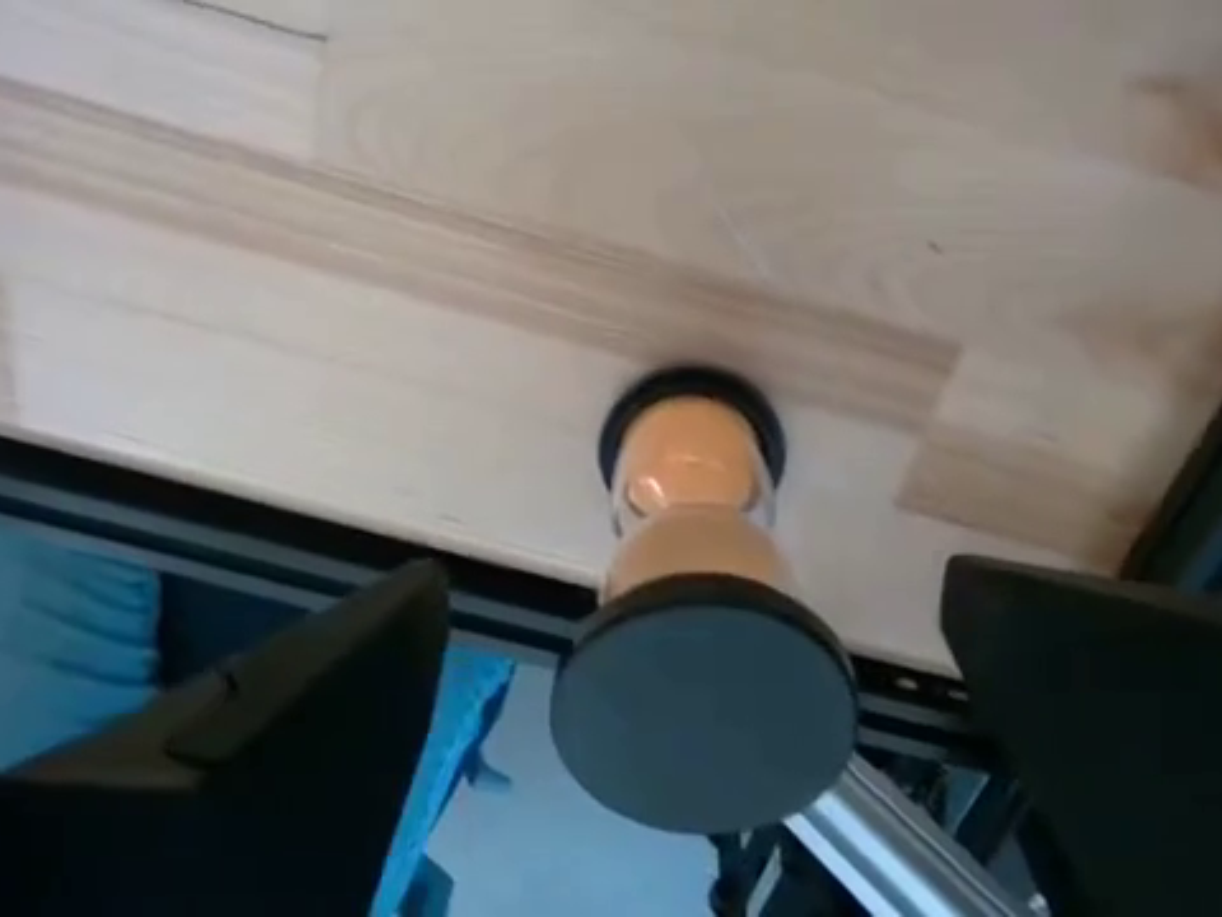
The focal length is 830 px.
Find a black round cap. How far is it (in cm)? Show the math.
Pixel: (701, 689)
Endpoints: (553, 703), (856, 703)
Size in the image = 856 - 553 = 303 px
Physical size: about 4.4 cm
Depth = focal length * physical size / size in the image = 830 * 4.4 / 303 = 12.1 cm
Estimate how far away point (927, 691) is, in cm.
24.3
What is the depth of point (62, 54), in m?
0.181
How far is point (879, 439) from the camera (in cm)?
20.9
